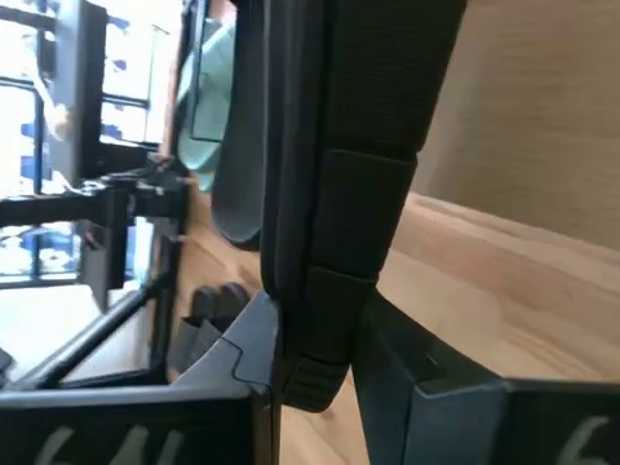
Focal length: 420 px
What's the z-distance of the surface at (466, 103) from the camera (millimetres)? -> 331 mm
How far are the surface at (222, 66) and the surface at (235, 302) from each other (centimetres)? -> 30.8 cm
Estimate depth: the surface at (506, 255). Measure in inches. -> 12.0 in
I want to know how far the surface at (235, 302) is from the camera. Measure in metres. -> 0.573 m
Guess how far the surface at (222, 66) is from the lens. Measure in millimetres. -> 505 mm
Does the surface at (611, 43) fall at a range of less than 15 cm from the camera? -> no
